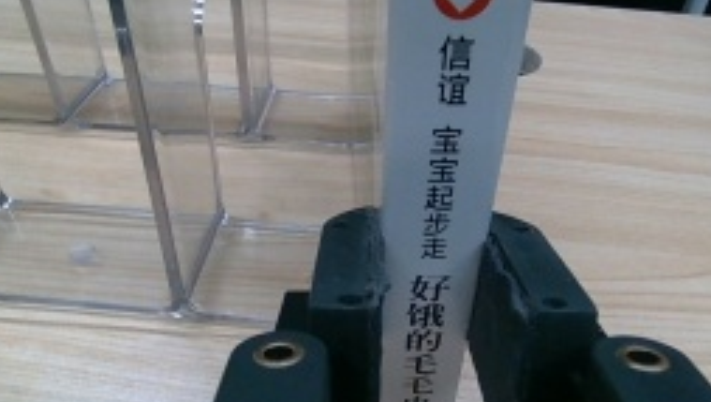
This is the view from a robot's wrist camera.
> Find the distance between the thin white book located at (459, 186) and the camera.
~8.4 centimeters
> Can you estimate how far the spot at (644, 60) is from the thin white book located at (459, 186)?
~30.0 centimeters
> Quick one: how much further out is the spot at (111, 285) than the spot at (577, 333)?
~12.4 centimeters
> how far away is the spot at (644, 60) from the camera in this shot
~33.6 centimeters
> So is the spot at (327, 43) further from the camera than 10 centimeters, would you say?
yes
